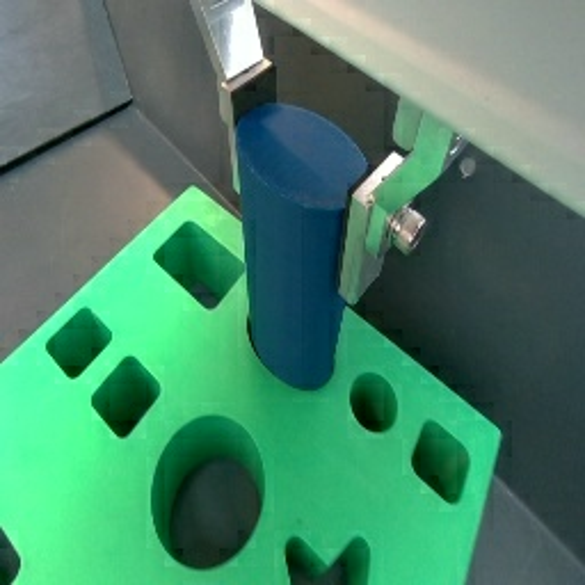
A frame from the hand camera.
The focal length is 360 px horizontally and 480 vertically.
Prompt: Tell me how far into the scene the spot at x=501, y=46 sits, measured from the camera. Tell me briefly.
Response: Around 6.1 cm.

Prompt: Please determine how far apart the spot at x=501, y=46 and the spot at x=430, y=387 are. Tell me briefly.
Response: Roughly 16.3 cm.

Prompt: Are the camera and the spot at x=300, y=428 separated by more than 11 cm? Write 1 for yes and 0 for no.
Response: 1

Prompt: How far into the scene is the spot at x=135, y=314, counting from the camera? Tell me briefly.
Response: It's about 20.6 cm away.

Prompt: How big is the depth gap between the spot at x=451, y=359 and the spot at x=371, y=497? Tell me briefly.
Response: The spot at x=451, y=359 sits 6.0 cm further back.

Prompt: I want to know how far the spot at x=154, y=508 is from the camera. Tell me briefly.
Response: 16.7 cm, roughly.

